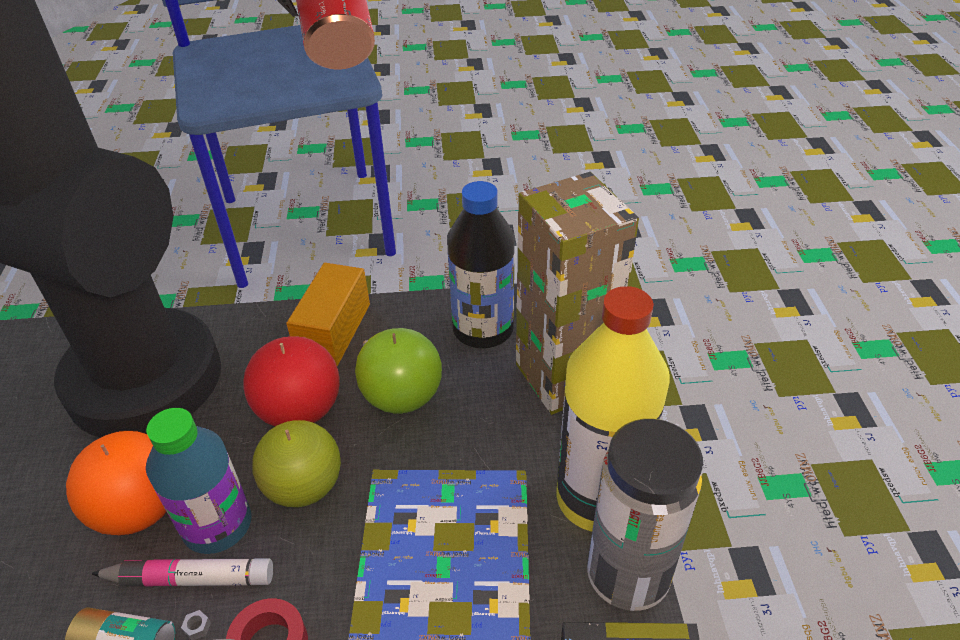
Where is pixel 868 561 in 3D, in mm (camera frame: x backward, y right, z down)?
(-1377, 688, 428)

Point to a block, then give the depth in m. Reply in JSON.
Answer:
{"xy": [331, 308], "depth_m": 0.711}

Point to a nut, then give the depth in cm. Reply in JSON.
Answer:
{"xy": [193, 619], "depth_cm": 55.0}

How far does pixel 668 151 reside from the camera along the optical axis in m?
2.344

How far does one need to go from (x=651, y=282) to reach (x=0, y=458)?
152.5cm

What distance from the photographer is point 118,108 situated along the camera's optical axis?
2604 millimetres

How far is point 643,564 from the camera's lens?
50.1 centimetres

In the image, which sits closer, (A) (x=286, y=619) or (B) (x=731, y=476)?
(A) (x=286, y=619)

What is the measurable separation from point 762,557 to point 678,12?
7.735ft

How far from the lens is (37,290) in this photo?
6.389 feet

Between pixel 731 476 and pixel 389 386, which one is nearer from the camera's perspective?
pixel 389 386

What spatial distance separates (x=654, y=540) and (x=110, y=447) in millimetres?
396

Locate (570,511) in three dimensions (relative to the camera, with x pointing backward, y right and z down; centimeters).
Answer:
(-59.7, 7.0, 14.7)

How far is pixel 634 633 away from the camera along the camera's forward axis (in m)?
0.512

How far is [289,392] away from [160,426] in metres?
0.120

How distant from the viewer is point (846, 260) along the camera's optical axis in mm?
1965

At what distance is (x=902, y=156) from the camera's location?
2.298m

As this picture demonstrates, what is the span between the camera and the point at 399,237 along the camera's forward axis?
207.1 centimetres

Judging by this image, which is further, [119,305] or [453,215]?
[453,215]
